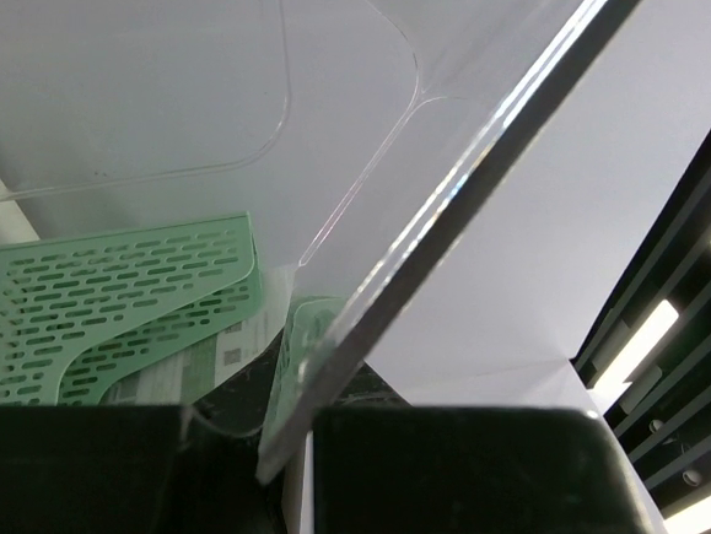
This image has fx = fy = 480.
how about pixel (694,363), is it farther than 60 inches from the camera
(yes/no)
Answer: Yes.
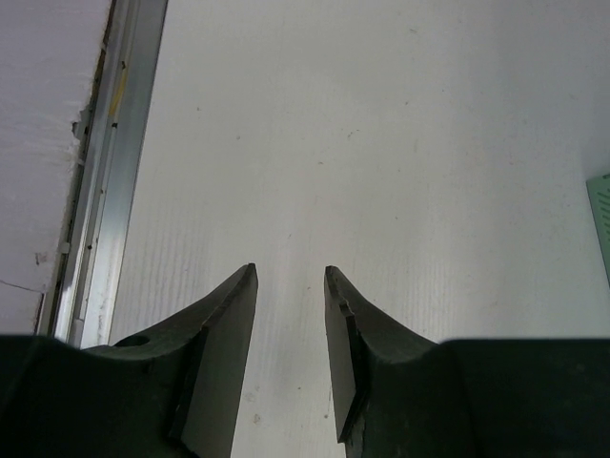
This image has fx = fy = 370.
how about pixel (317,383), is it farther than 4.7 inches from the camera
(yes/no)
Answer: Yes.
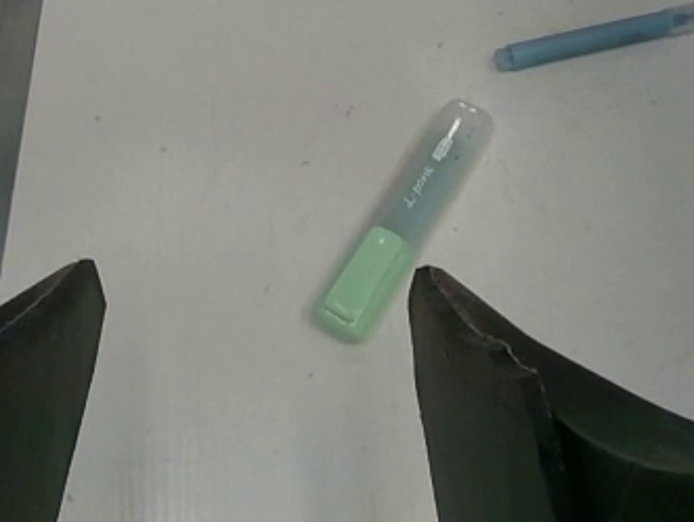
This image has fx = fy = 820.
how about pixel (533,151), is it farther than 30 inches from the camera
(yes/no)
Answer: No.
